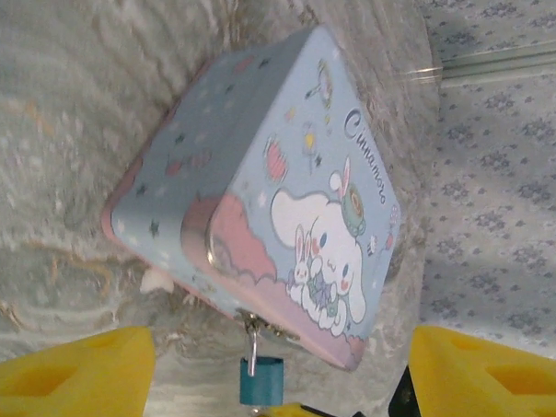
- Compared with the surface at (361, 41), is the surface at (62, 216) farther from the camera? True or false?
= false
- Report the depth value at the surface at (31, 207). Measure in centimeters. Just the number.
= 14.2
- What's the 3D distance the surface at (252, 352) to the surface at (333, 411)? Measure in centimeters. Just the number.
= 24.9
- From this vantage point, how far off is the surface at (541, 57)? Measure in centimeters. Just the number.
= 64.6
